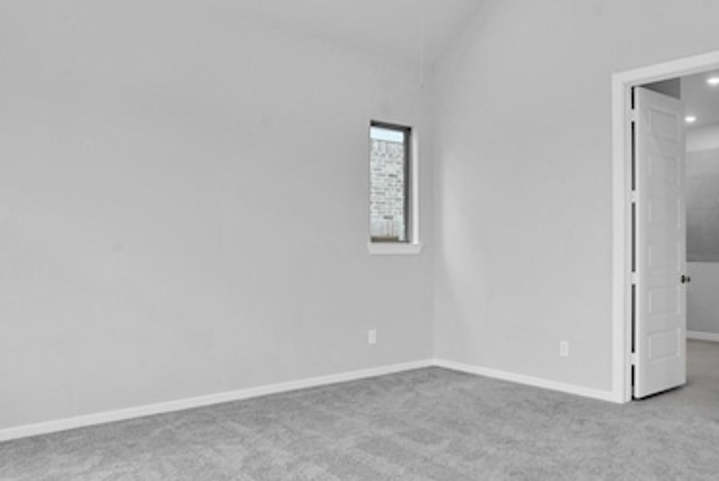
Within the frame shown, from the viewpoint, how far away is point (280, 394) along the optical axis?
16.6ft

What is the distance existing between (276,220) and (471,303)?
1855 mm

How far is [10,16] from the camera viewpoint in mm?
4161

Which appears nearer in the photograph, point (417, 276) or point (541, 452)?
point (541, 452)

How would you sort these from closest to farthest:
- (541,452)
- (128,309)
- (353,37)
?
1. (541,452)
2. (128,309)
3. (353,37)

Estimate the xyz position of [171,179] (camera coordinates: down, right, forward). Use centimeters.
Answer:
(-42, -127, 470)

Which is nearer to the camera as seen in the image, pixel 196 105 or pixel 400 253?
pixel 196 105

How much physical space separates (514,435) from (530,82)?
9.42 ft

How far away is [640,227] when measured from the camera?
4.48 meters

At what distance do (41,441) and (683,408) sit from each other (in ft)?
13.4

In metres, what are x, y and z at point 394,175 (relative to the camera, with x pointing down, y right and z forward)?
(-0.60, 0.34, 6.02)

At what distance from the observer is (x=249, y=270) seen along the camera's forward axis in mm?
5027

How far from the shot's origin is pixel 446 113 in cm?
594

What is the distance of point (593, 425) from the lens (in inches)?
153

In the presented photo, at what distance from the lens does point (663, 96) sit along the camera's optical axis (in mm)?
4696

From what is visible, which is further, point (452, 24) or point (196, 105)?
point (452, 24)

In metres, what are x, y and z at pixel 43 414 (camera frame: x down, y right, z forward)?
(1.06, -1.89, 4.24)

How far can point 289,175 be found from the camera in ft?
17.2

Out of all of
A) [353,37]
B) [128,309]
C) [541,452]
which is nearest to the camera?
[541,452]

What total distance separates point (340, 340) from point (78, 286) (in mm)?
2030

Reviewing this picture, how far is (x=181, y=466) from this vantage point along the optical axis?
3503 millimetres

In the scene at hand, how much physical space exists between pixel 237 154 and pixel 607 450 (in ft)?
10.8

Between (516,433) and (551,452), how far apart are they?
1.31ft
